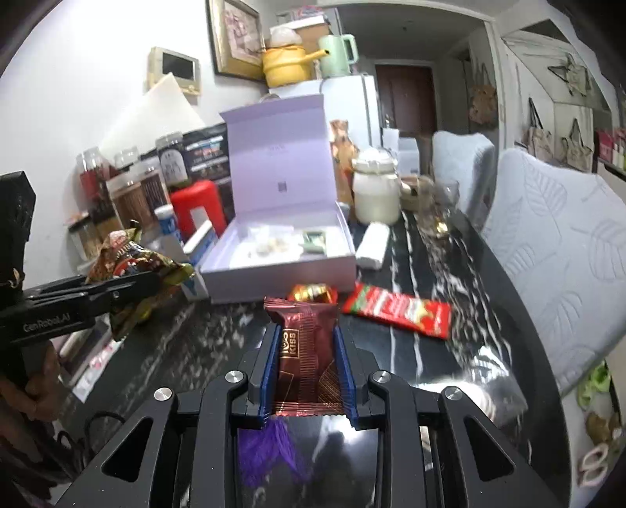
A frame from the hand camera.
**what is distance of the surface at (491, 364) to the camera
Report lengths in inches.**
6.7 in

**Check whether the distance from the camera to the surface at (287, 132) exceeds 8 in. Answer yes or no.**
Yes

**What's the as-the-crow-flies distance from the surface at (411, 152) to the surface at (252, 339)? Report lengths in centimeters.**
85.1 cm

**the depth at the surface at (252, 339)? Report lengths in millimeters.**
286 mm

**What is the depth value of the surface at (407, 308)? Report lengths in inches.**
11.0 in

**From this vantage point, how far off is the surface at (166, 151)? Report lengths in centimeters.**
36.0 cm

